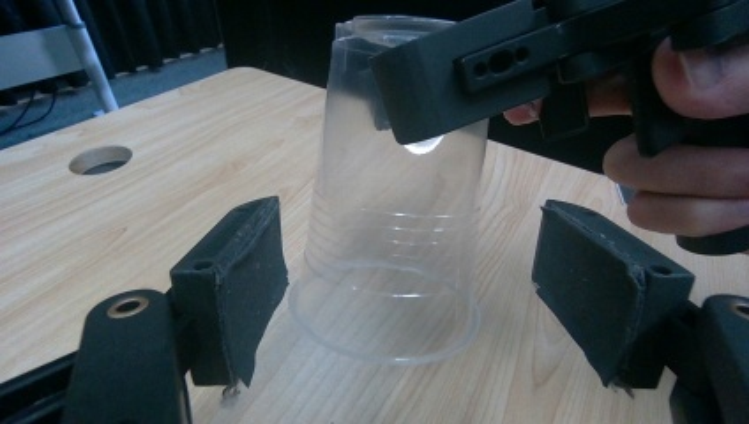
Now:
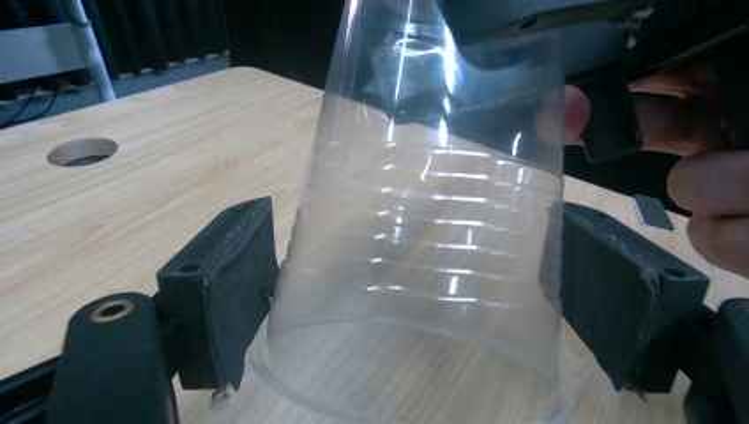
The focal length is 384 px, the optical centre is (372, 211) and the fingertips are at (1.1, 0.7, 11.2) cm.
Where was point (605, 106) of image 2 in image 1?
[558, 102]
